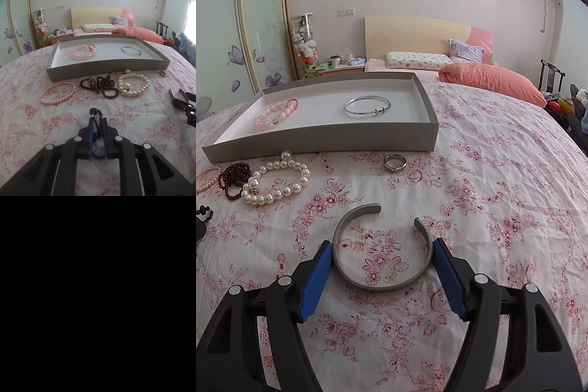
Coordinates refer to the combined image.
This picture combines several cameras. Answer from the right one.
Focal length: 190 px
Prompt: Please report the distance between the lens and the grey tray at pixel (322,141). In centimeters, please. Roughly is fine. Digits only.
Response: 17

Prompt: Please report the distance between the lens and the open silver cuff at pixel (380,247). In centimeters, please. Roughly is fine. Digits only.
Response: 12

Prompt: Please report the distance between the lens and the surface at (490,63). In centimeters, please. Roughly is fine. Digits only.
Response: 156

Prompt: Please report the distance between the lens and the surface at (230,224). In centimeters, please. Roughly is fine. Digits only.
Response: 13

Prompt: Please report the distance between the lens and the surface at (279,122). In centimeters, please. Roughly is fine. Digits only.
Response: 23

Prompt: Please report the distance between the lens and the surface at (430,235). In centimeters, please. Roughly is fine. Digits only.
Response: 12

